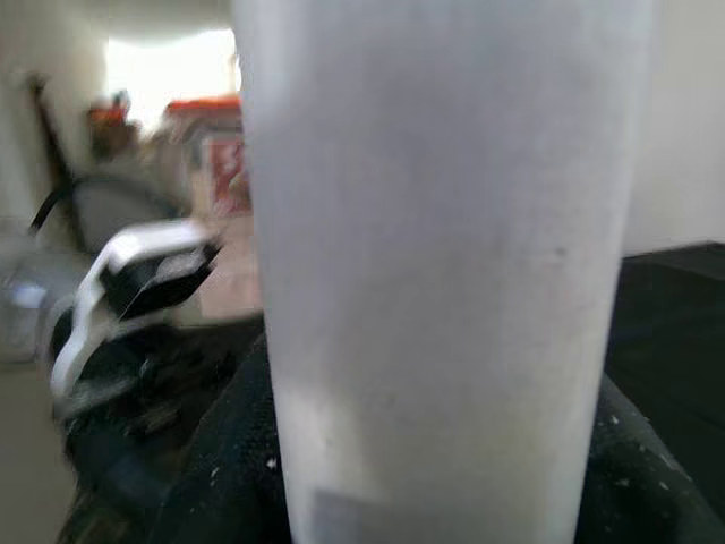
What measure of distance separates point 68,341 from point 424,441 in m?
0.217

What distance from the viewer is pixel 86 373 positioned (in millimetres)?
212

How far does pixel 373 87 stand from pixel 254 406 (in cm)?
4.6

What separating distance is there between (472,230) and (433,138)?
0.011 metres

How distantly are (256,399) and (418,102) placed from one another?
0.151ft

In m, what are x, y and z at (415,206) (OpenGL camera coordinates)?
(0.006, 0.006, -0.050)

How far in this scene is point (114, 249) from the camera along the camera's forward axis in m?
0.195

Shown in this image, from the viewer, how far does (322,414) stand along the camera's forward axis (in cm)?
5.9

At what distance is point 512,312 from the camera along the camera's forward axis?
54 millimetres

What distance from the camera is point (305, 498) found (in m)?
0.061

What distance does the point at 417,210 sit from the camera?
0.163ft

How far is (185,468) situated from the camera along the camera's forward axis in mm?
62

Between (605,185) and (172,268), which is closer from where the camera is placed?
(605,185)

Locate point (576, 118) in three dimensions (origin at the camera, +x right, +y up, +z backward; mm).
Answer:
(23, 16, -48)

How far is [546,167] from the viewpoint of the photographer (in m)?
0.049

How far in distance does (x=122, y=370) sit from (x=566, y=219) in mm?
219

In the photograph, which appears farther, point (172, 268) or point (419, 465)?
point (172, 268)

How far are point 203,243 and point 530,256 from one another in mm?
186

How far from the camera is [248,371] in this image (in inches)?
2.81

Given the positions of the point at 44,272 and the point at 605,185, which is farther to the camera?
the point at 44,272

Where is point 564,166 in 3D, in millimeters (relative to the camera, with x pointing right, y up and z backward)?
(22, 11, -49)
